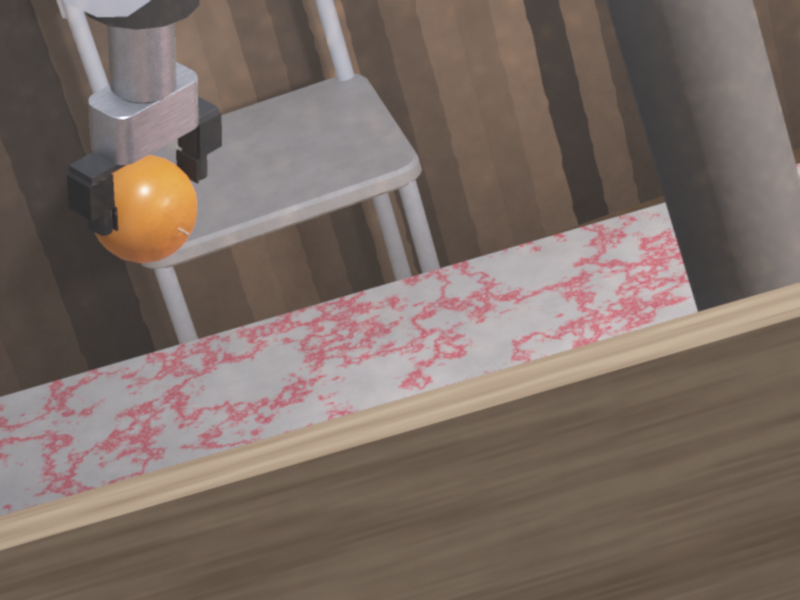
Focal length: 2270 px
Find how much deeper pixel (259, 183) is than pixel (652, 111) in this image. Report lengths in meters. No need to be exact.
=> Around 2.1 meters
Where along the depth axis is pixel (624, 118), counting from the camera, in meters? No need to be exact.
=> Around 4.0 meters
For this image, determine the depth of pixel (126, 509). Report lengths in meters. No need to be exact.
=> Around 0.7 meters
Checking: how far is pixel (126, 509) from pixel (278, 280), in meters? No need to be exact.
=> Around 3.2 meters
Estimate depth: pixel (734, 220). Report lengths in meters. No need to be exact.
=> Around 1.4 meters
For this image, determine the depth of pixel (278, 280). Report lengths in meters. No need to be exact.
=> Around 3.9 meters
Distance of pixel (159, 181) from the lens, in meters? No need to be exact.
=> Around 1.6 meters
